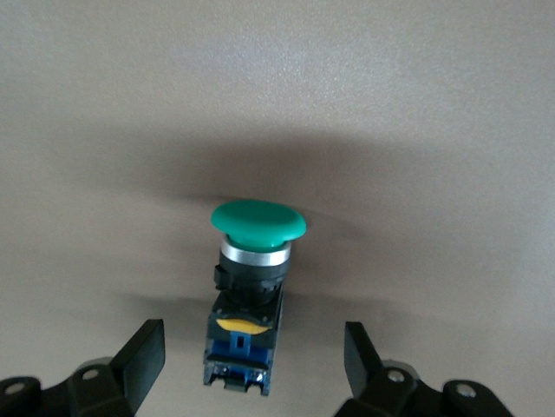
So how far away from us is the button at (252, 296) in this picture? -> 134 millimeters
Please report the distance between the lens and the spot at (486, 226). -> 150 millimeters
In this photo, does the spot at (302, 243) lie less than 300 millimeters from the point the shot was taken from? -> yes
Estimate the distance that separates the button at (252, 296) and the spot at (388, 296). -> 70 millimeters
